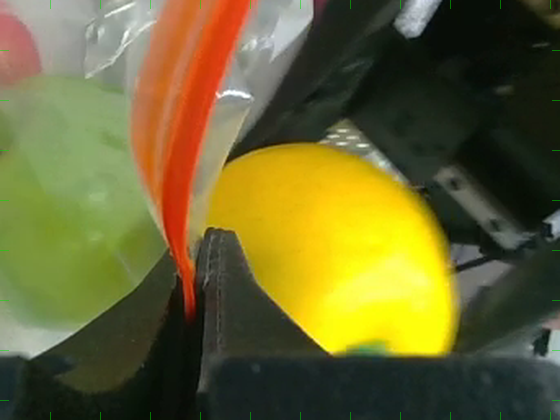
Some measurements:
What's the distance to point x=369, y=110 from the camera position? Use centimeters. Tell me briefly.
The depth is 23.5 cm.
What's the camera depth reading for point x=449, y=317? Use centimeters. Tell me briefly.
The camera is 17.7 cm from point x=449, y=317.
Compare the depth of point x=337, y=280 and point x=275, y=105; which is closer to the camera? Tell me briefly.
Point x=337, y=280 is nearer the lens.
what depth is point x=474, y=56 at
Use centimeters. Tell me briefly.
About 20.5 cm.
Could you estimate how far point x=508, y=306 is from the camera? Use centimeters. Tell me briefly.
Close to 17.8 cm.
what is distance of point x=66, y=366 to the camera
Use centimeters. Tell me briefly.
The depth is 7.1 cm.
